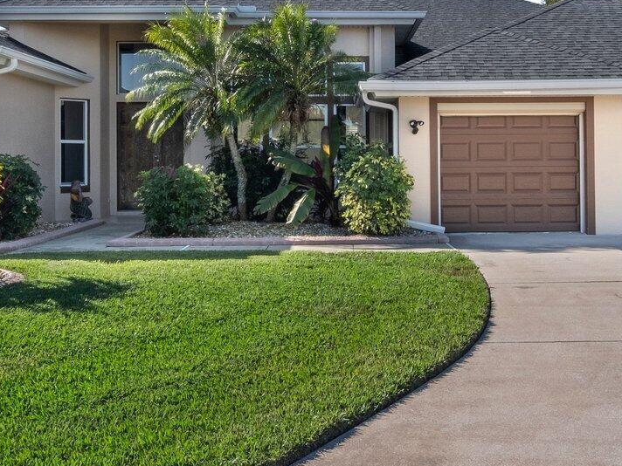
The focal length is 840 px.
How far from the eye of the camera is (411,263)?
33.5 feet

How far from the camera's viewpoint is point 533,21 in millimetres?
16014

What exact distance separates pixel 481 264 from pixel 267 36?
6.15 meters

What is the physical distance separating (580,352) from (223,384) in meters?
2.78

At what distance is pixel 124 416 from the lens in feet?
16.7

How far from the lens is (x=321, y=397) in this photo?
17.8 feet

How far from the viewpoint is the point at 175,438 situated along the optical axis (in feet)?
15.6

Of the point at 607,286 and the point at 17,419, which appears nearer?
the point at 17,419

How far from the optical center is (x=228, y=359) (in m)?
6.28

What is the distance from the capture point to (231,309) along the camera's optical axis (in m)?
7.84

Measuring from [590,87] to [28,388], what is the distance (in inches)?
416

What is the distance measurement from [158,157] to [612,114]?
30.0 ft

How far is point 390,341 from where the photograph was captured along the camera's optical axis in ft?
22.1

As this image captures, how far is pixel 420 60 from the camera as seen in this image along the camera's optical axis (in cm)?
1434

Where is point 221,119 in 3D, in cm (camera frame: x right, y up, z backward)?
(-156, 201, -1477)

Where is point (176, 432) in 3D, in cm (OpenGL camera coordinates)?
(-73, -109, -484)

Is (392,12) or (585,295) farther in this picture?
(392,12)

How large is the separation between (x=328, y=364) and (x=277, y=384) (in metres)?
0.58

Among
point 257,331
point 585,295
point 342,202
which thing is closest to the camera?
point 257,331

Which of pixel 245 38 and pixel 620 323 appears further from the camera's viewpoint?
pixel 245 38

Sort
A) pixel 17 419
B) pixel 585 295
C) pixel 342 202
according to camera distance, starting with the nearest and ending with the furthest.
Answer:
pixel 17 419, pixel 585 295, pixel 342 202

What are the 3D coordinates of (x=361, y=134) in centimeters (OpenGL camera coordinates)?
(99, 193, -1623)

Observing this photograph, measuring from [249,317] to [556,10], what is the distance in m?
12.0
